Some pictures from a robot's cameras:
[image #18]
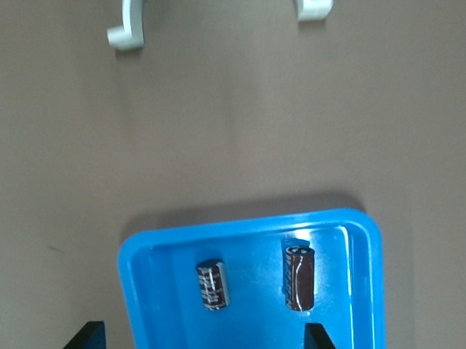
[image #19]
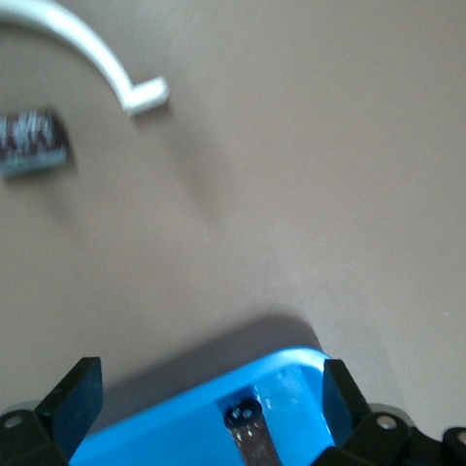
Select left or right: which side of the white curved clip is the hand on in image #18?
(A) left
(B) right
B
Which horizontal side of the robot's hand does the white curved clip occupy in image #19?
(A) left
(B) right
A
